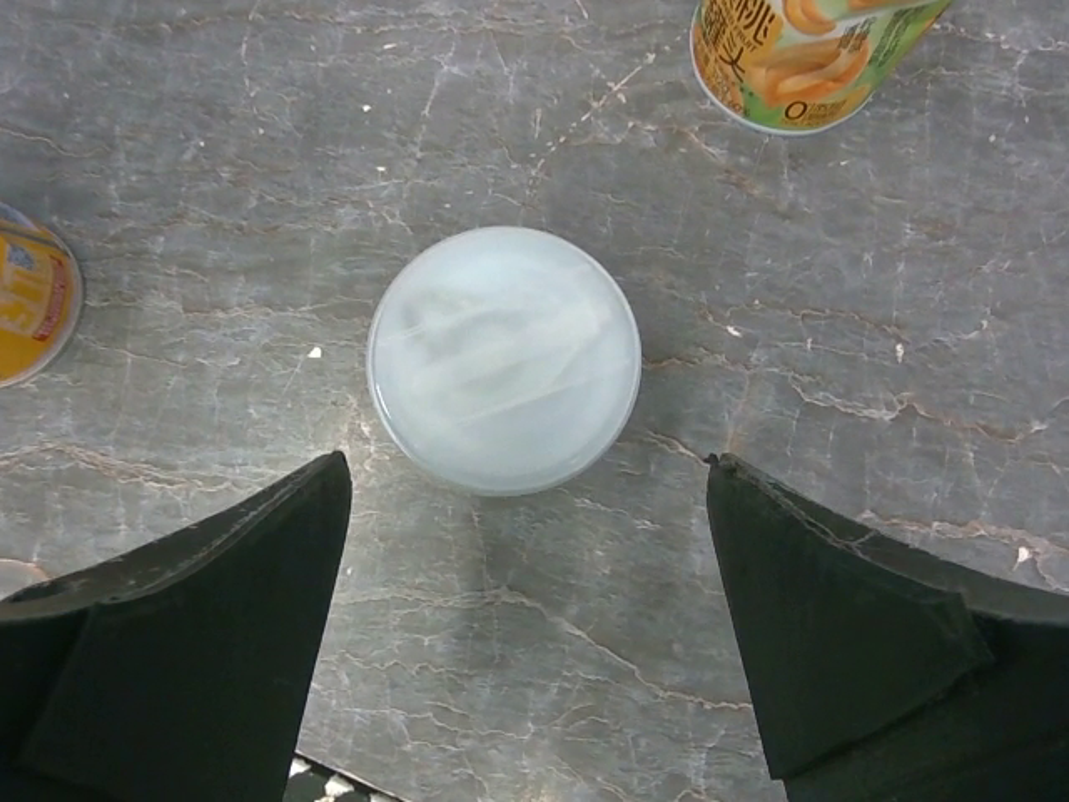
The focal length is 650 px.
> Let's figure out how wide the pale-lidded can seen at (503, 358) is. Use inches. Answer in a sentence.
The breadth of the pale-lidded can seen at (503, 358) is about 2.6 inches.
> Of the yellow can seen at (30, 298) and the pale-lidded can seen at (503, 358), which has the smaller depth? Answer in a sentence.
Between the yellow can seen at (30, 298) and the pale-lidded can seen at (503, 358), the one that comes first in depth is the pale-lidded can.
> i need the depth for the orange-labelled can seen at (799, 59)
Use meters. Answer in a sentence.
The range from the camera to the orange-labelled can seen at (799, 59) is 0.205 meters.
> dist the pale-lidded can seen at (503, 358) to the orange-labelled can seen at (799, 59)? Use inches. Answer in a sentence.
The vector from the pale-lidded can seen at (503, 358) to the orange-labelled can seen at (799, 59) has a length of 5.6 inches.
